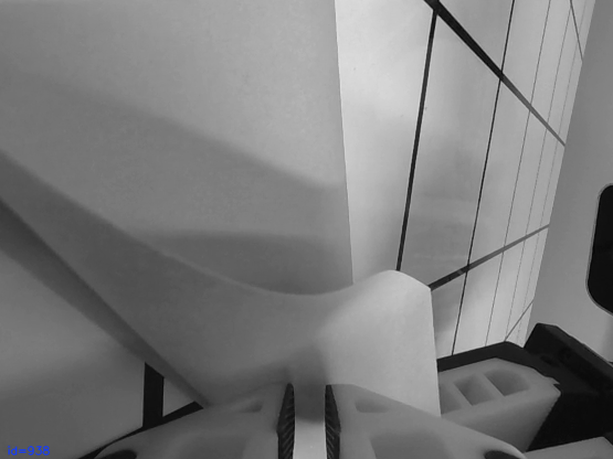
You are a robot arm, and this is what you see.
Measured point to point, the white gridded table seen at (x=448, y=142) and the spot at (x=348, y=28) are 3 in apart.
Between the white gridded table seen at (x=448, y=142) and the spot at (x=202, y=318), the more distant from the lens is the white gridded table seen at (x=448, y=142).
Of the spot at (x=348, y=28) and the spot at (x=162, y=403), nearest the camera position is the spot at (x=162, y=403).
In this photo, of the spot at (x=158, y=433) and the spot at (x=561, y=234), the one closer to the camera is the spot at (x=158, y=433).
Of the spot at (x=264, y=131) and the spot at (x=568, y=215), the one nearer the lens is the spot at (x=264, y=131).
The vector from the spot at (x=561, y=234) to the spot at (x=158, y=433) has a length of 26 in.
